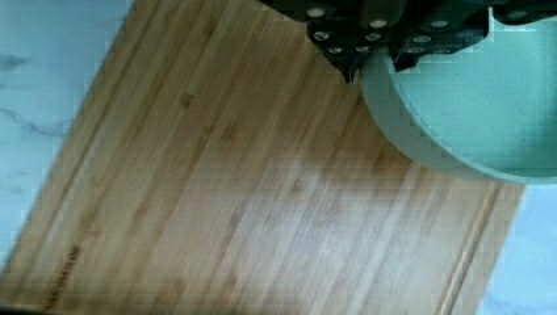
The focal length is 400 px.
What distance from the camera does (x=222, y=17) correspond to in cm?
28.6

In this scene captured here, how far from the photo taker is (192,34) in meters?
0.285

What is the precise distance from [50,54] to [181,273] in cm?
18.9

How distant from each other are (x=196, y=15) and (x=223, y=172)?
113 mm

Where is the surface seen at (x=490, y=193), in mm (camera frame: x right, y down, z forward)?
(138, 27, 273)

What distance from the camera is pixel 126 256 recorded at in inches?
10.62

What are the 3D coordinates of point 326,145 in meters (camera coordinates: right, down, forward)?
(0.029, -0.006, 0.277)

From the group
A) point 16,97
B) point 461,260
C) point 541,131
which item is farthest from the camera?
point 16,97

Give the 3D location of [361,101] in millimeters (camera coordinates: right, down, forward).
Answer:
(53, -36, 280)

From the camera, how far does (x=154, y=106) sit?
28.0 centimetres

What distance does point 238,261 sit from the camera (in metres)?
0.270

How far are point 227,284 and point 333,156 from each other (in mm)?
110

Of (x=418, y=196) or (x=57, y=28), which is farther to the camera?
(x=57, y=28)

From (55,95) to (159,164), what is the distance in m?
0.100

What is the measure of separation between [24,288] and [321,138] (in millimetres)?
221

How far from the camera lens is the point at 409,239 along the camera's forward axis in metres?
0.270

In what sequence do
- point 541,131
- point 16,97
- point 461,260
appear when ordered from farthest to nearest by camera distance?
point 16,97 > point 461,260 > point 541,131

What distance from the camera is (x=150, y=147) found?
0.277 meters

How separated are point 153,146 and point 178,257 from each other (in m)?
0.077

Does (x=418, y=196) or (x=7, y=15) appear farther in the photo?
(x=7, y=15)

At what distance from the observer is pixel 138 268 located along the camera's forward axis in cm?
26.9

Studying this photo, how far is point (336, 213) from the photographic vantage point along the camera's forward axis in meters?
0.272

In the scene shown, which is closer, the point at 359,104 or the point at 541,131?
the point at 541,131
